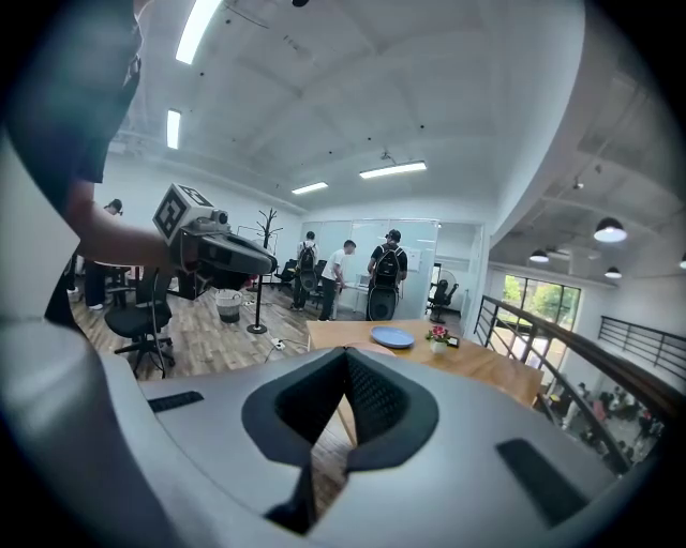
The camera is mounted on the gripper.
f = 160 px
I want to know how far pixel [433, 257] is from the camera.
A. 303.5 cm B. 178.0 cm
A.
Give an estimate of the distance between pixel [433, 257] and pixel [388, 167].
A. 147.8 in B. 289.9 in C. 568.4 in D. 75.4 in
D.
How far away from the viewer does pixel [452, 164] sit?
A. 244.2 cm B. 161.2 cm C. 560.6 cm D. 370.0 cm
A.
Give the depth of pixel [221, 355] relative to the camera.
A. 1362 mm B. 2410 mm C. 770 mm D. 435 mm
A.
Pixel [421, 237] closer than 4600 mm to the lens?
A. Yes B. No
A.
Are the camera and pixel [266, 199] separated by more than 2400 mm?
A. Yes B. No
A.
